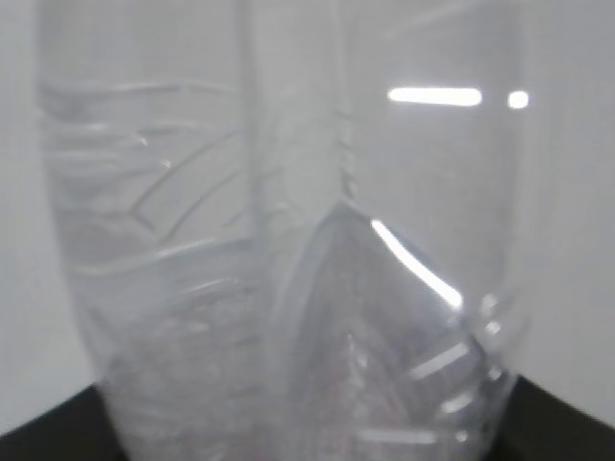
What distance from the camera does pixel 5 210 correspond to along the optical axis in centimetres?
31.4

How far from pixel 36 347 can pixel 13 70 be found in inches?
7.64

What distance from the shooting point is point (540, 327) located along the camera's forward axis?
30.7cm

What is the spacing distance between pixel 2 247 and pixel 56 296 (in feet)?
0.212

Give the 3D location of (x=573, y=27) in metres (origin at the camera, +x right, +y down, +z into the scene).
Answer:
(0.180, -0.127, 0.325)

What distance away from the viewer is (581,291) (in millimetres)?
300

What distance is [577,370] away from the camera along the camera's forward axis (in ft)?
0.965

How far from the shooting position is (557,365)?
30.0 cm

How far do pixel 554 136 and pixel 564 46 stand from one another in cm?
6.7

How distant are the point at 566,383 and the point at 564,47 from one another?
0.744ft

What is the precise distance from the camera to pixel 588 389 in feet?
0.961

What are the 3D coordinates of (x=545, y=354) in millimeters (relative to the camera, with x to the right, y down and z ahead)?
(151, 91, 304)

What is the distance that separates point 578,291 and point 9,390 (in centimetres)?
37.7

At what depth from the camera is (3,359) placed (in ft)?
1.022

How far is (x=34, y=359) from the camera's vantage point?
1.111 ft

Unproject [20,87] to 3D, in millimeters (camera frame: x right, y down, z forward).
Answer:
(-200, -87, 330)

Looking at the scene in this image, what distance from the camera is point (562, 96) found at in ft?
1.073

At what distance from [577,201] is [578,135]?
44 mm
